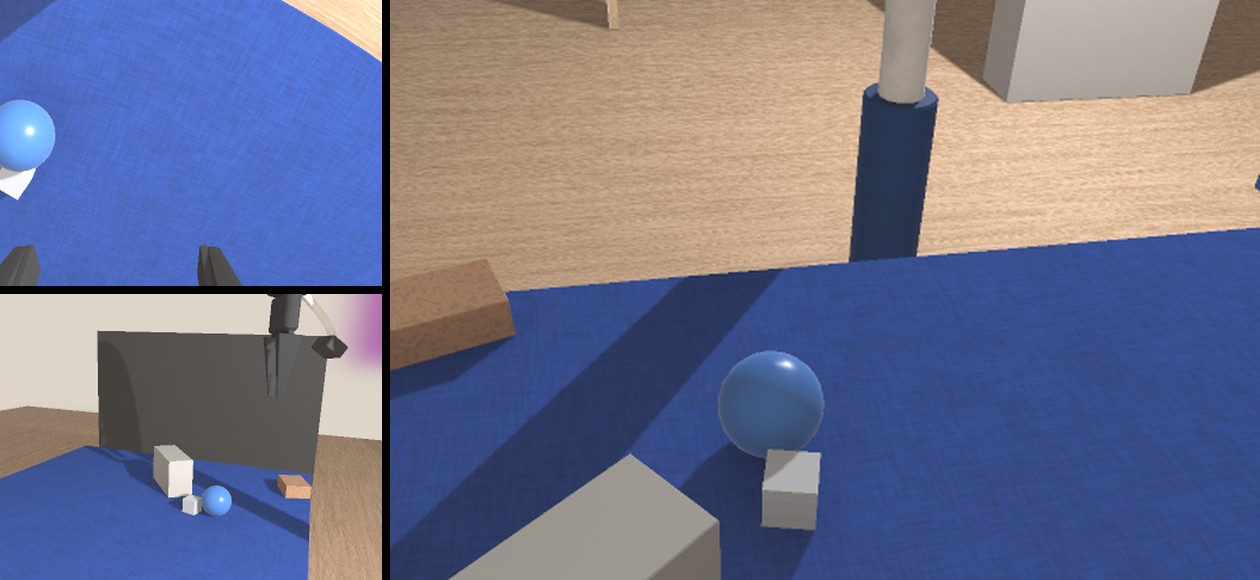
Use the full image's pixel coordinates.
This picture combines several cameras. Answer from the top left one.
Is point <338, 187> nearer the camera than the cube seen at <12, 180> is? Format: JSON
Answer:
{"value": false}
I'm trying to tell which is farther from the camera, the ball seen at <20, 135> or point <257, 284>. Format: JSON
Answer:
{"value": "point <257, 284>"}
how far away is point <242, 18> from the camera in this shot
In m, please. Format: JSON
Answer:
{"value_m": 0.355}
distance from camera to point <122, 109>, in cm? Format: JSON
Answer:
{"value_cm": 38.2}
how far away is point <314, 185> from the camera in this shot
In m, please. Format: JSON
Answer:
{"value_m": 0.454}
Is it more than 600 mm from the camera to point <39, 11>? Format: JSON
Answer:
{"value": false}
